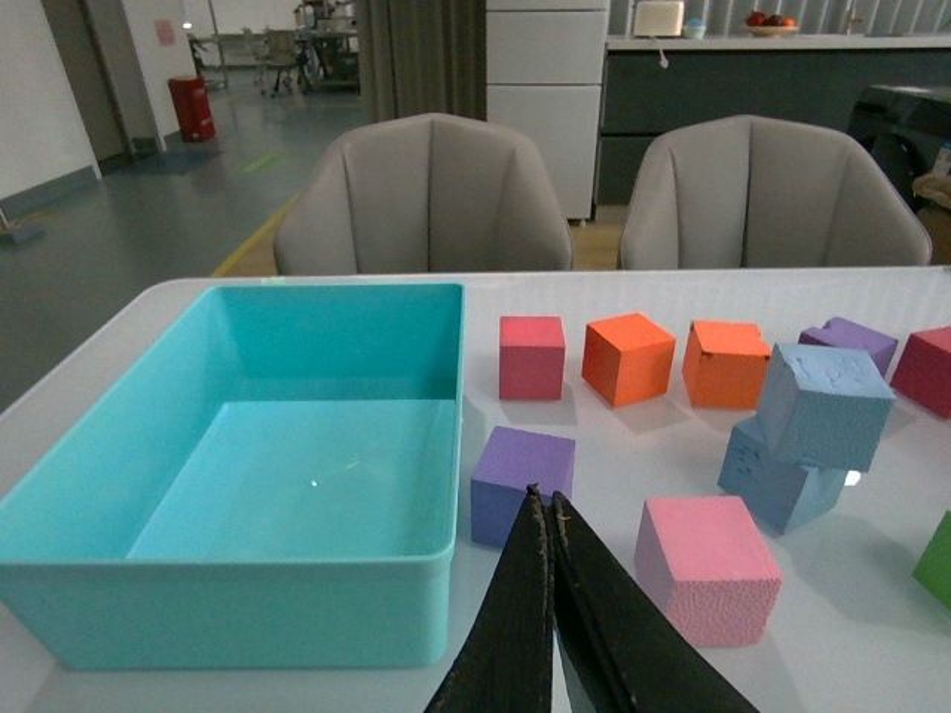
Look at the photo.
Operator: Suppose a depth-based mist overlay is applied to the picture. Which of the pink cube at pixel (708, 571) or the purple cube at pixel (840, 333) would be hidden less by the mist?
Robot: The pink cube.
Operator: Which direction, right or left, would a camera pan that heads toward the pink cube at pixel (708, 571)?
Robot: Right.
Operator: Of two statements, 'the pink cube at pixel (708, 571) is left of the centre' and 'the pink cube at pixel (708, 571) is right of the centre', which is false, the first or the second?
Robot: The first.
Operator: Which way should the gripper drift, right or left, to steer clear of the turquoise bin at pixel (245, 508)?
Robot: Right.
